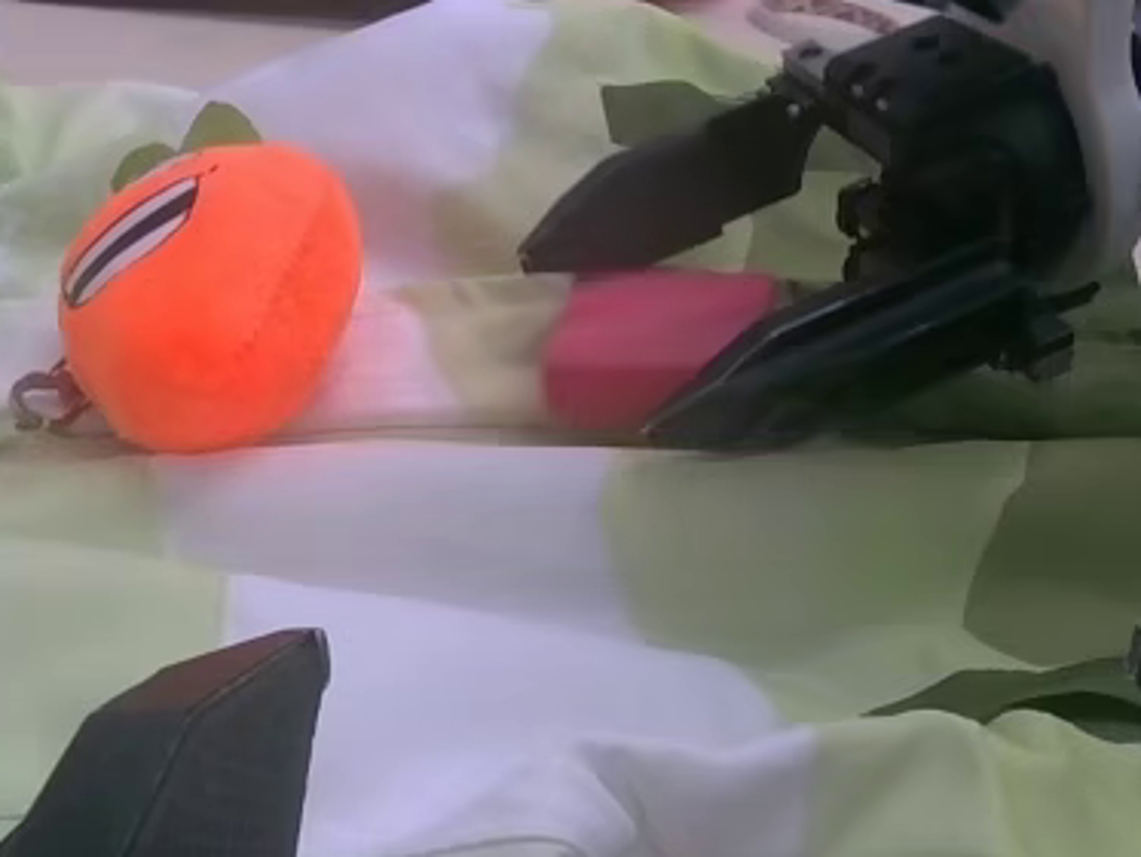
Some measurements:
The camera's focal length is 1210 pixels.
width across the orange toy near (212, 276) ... 5.6 cm
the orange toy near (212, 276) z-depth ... 23.1 cm
